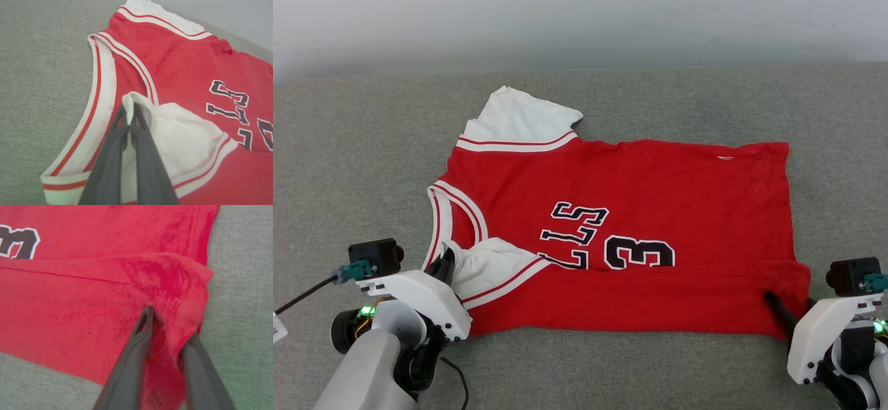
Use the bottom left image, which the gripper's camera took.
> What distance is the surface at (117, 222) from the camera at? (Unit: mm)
131 mm
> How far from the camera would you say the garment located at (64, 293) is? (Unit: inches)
4.9 in
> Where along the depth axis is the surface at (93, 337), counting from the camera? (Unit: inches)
4.6 in
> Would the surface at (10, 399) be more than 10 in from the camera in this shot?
no
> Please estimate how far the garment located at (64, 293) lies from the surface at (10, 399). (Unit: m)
0.091 m
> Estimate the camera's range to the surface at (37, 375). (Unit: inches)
5.0 in
